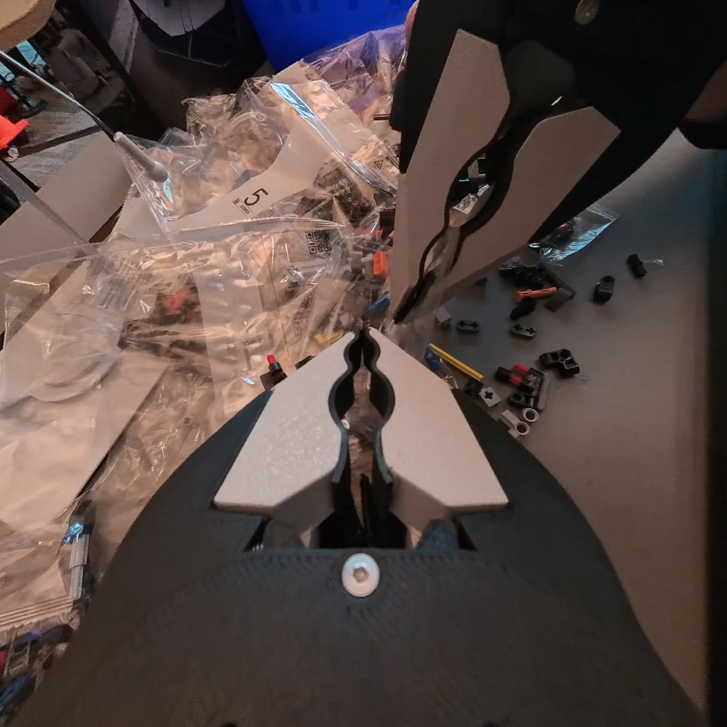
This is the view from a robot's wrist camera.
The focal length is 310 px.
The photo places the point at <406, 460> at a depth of 73 mm.
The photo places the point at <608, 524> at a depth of 146 mm.
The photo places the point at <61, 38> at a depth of 277 mm.
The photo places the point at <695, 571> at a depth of 134 mm.
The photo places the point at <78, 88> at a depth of 309 mm.
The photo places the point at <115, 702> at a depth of 38 mm.
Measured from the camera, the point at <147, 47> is 310 mm away.
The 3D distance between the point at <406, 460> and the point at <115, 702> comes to 57 mm.
